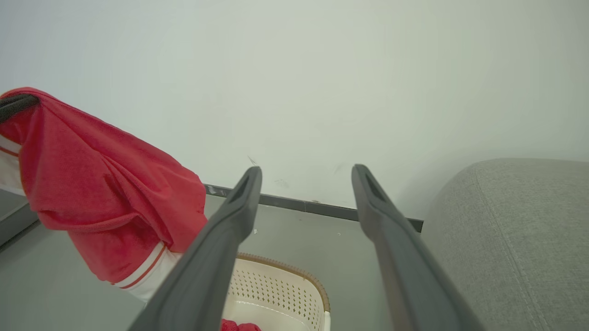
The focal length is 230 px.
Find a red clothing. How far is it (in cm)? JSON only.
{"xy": [111, 191], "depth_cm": 22.7}
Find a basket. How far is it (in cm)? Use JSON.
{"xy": [277, 300], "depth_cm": 49.2}
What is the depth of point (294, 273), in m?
0.426
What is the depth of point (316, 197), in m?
0.694
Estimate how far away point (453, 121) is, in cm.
44.0
